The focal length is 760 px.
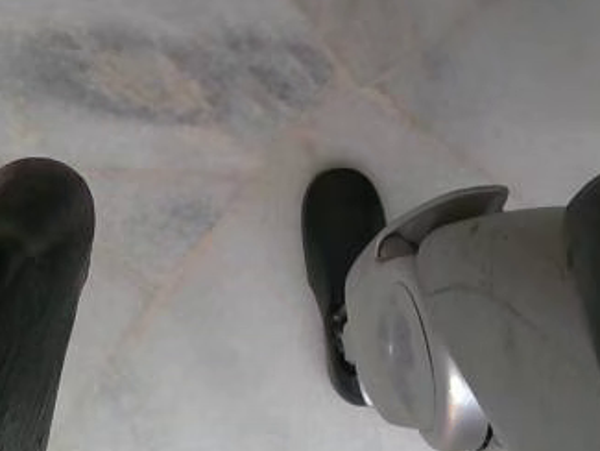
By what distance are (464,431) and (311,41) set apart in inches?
15.84

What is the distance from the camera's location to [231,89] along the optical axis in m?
0.605

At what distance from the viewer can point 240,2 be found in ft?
1.961

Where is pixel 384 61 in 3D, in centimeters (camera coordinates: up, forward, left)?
(13.3, 60.5, -6.8)

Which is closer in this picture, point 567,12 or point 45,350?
point 45,350

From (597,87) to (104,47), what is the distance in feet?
1.323

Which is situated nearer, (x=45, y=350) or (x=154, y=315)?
(x=45, y=350)

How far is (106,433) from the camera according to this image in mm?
634

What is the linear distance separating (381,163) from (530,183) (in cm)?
12.3

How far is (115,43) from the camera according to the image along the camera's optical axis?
60.0 centimetres

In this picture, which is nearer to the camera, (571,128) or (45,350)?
(45,350)

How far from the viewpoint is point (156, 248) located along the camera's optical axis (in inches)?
24.31

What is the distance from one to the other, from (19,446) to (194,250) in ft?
1.787

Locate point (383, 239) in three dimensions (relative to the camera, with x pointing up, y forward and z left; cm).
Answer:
(-0.5, 31.4, -3.4)

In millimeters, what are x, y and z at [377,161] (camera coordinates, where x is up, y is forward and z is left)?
(52, 612, -62)

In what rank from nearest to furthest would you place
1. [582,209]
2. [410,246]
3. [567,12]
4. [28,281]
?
[28,281]
[582,209]
[410,246]
[567,12]

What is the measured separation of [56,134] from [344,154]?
0.774 ft

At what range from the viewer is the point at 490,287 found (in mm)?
208

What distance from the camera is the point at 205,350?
627 millimetres

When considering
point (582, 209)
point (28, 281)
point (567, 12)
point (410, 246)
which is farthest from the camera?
point (567, 12)

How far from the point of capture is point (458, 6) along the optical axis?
60.2 cm

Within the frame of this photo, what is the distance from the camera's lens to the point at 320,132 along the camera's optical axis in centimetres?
60.9

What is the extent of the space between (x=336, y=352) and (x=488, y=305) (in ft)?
1.304
